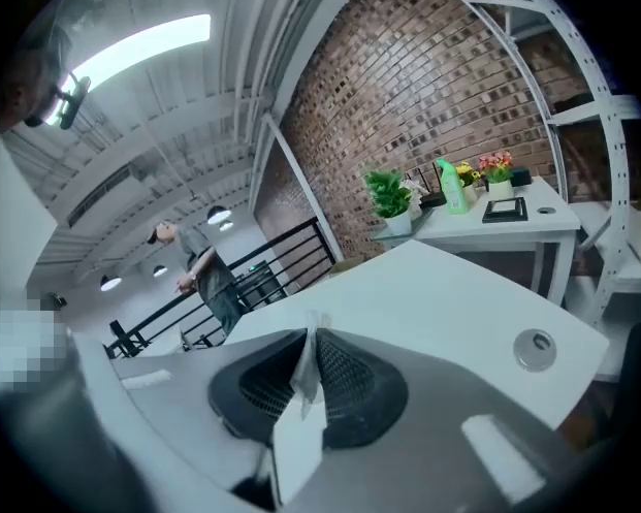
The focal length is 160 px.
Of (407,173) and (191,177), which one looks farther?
(191,177)

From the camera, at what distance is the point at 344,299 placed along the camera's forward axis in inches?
16.17

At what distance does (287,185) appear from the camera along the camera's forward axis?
230.0 cm

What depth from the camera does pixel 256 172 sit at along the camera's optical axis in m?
2.86

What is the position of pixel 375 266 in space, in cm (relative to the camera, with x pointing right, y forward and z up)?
(17.7, 48.9, -3.4)

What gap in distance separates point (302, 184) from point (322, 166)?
12.97 inches

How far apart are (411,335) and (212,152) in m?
3.18

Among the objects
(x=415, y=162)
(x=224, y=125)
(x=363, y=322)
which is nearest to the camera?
(x=363, y=322)

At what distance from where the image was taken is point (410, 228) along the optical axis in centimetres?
56.2

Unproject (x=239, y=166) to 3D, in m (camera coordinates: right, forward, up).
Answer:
(-1.632, 2.669, 1.833)

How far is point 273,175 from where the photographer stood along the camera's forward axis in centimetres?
252.6

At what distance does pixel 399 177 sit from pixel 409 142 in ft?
1.99

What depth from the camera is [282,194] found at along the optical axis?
263.0 cm

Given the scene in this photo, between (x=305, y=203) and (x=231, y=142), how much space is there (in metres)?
1.67

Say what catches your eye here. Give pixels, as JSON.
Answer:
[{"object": "whole tissue", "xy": [305, 375]}]

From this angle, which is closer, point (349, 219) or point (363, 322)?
point (363, 322)

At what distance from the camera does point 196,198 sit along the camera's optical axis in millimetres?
2207

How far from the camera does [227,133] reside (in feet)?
5.67
